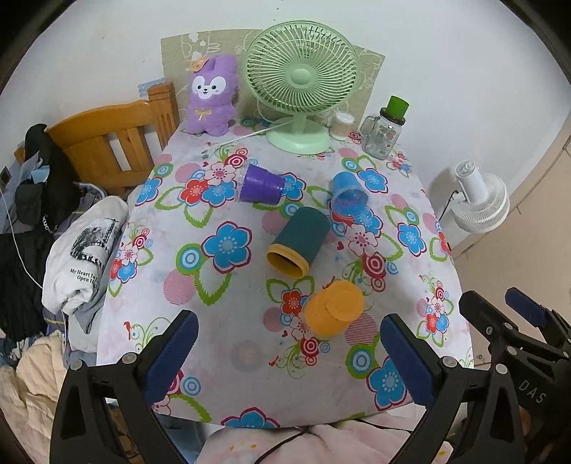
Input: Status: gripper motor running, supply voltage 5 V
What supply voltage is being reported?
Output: The reported supply voltage is 5 V.
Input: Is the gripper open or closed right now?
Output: The gripper is open.
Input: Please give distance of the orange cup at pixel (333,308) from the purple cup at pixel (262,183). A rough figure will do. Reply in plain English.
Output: The 3D distance between the orange cup at pixel (333,308) and the purple cup at pixel (262,183) comes to 0.24 m.
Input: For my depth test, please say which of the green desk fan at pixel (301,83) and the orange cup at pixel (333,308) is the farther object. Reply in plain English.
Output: Of the green desk fan at pixel (301,83) and the orange cup at pixel (333,308), the camera is farther from the green desk fan.
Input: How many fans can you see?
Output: Two fans.
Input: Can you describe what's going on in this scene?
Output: A table with a colourful floral cloth holds several cups or cylinders, along with a fan, a plush toy and a clear container at the far end. Black gripper fingers reach in from the bottom of the view. Around the table are a wooden chair, piles of clothes and a white fan.
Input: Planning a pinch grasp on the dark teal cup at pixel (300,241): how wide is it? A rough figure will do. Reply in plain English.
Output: The estimated width of the dark teal cup at pixel (300,241) is 0.06 m.
